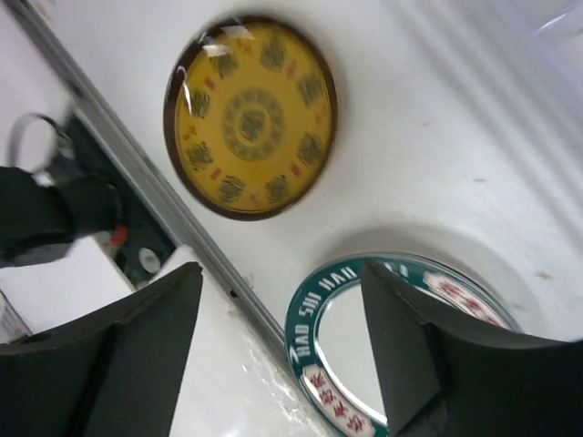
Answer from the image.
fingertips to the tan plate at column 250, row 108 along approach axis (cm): 17.0
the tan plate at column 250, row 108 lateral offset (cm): left by 2.8
